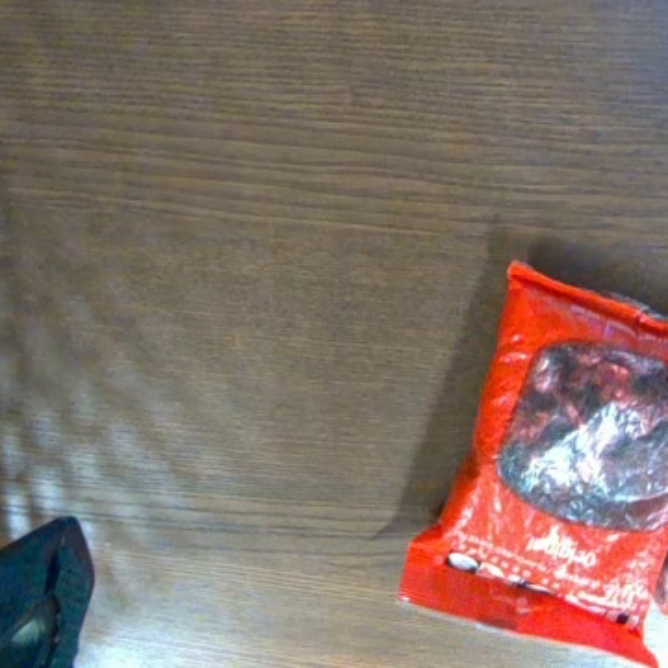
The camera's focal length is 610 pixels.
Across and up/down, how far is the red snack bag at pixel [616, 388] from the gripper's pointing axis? Shift 93 mm right and 56 mm down.
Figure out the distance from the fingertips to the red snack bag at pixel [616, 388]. It measures 178 mm.
